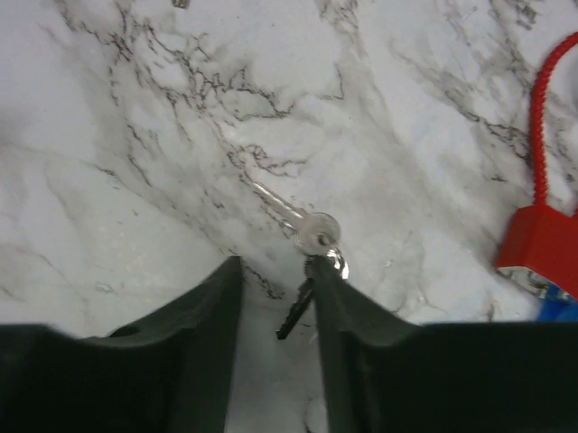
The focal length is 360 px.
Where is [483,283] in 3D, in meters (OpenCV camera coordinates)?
(0.088, 0.030, 0.162)

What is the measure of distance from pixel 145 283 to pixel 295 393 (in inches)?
3.15

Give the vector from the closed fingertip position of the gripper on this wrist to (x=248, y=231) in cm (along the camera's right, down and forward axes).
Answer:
(-1.3, -1.4, 0.8)

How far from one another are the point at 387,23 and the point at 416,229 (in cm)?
10.1

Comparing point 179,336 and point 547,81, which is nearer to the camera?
point 179,336

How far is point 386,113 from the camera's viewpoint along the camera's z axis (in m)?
0.167

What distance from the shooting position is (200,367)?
6.9cm

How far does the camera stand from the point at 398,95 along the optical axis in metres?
0.168

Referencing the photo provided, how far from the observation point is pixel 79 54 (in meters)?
0.160

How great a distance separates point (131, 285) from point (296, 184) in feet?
0.276

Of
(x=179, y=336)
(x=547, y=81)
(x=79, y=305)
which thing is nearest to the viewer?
(x=179, y=336)

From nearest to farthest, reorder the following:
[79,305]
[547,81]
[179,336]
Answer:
[179,336] → [79,305] → [547,81]

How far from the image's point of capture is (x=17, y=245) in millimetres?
150

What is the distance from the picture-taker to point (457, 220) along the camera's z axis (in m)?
0.164

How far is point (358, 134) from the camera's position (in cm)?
16.5

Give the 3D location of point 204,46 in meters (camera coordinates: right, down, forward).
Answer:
(-0.040, -0.080, 0.164)

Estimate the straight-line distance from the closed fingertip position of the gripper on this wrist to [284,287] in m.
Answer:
0.013

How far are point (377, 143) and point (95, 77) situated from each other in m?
0.133

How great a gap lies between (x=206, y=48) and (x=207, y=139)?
0.144ft

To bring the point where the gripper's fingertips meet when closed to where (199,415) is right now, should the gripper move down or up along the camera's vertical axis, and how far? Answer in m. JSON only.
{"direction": "down", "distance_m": 0.018}

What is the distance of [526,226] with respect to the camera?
5.89 inches

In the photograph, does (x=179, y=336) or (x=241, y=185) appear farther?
(x=241, y=185)

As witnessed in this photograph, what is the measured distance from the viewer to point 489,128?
0.169 metres

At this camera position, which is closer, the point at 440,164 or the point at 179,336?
the point at 179,336

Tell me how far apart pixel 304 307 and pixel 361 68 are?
0.376 ft

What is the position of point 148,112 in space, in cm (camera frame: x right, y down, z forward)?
(-6.4, -4.8, 15.9)

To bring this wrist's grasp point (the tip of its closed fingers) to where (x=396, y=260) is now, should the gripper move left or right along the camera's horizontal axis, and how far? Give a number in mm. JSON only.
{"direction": "right", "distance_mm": 54}
